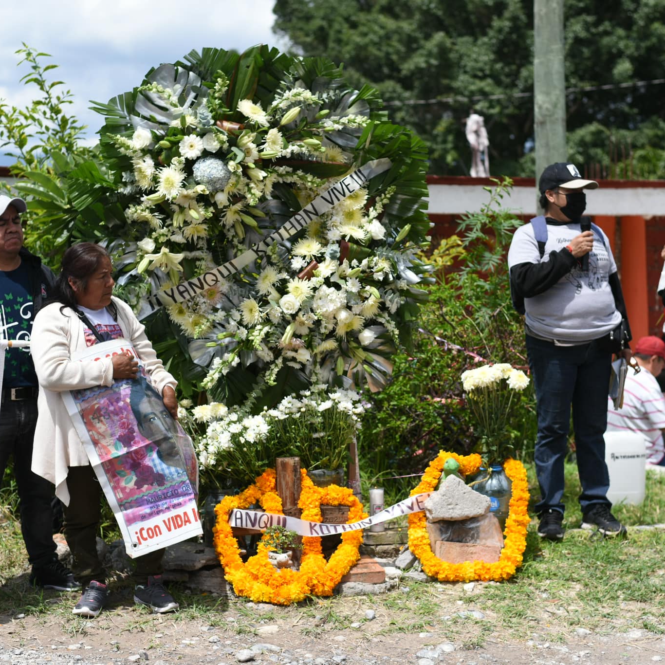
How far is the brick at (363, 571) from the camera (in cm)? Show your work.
Edges: (342, 577), (385, 580)
Actual span ≈ 21.3 cm
Span in the image = sqrt((385 - 342)^2 + (580 - 577)^2) = 43 px
Focal length ≈ 950 px
Distance from the camera = focal length * actual span / span in the image = 950 * 21.3 / 43 = 470.6 cm
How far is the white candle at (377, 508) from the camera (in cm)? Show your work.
Edges: (376, 488), (377, 532)
Actual span ≈ 24.4 cm
Span in the image = sqrt((377 - 376)^2 + (532 - 488)^2) = 44 px
Distance from the camera = focal length * actual span / span in the image = 950 * 24.4 / 44 = 526.8 cm
